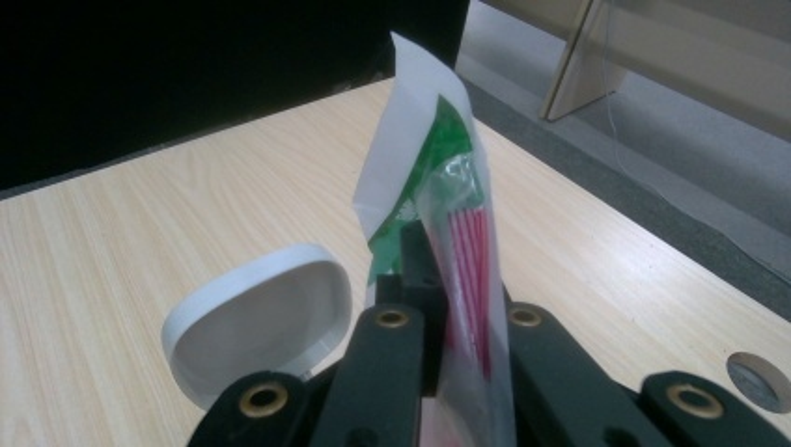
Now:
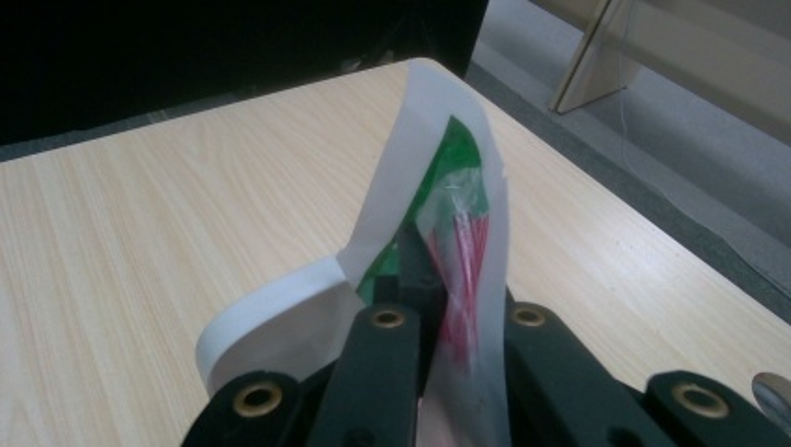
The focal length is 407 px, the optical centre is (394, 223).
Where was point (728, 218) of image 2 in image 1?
[726, 213]
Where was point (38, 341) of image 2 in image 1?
[39, 361]
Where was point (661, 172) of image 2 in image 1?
[655, 171]
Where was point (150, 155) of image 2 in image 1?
[142, 183]
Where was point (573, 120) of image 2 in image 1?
[564, 126]
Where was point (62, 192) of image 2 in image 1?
[61, 223]
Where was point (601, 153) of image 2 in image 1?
[594, 157]
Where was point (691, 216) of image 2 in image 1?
[688, 213]
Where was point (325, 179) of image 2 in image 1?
[308, 195]
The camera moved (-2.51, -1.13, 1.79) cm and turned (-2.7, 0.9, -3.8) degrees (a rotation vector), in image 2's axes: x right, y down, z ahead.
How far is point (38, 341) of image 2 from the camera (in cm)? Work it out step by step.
In image 1: (39, 361)
Lens distortion: small
Without the rotation = (39, 361) rotated by (2.7, -0.9, 3.8) degrees = (25, 318)
Disparity in y = 318 − 341 = -23 px
Pixels from centre = 318 − 223 = 95 px
Depth = (focal length × move down − pixels from centre × move ahead) / disparity = (407 × (-1.13) − 95 × 1.79) / (-23) = (-459.91 − 170.05) / (-23) = -629.96 / (-23) = 27.4 cm
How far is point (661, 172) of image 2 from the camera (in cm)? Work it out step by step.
In image 1: (655, 171)
Lens distortion: small
Without the rotation = (655, 171) rotated by (2.7, -0.9, 3.8) degrees = (651, 169)
Disparity in x = 651 − 661 = -10 px
Pixels from centre = 651 − 394 = 257 px
Depth = (focal length × move right − pixels from centre × move ahead) / disparity = (407 × (-2.51) − 257 × 1.79) / (-10) = (-1021.57 − 460.03) / (-10) = -1481.6 / (-10) = 148.2 cm
